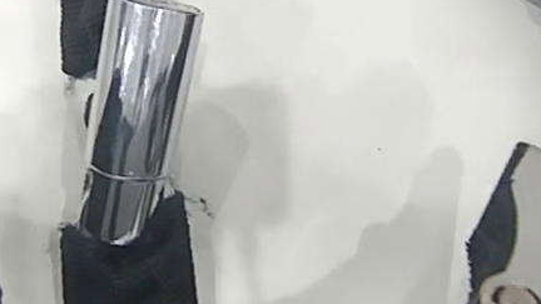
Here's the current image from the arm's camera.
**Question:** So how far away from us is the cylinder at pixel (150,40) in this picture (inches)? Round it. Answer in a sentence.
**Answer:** From the lens, the cylinder at pixel (150,40) is about 4 inches away.

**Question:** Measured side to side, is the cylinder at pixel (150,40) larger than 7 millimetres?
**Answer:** yes

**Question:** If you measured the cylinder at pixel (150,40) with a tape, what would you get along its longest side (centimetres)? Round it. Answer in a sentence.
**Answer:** The span of the cylinder at pixel (150,40) along its longest direction is 5 centimetres.

